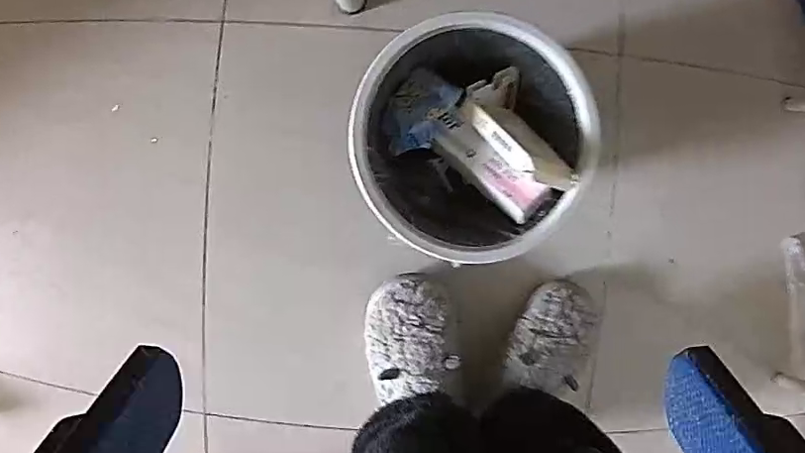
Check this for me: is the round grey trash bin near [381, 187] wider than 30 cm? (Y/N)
N.
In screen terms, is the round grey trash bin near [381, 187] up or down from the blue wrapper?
Down.
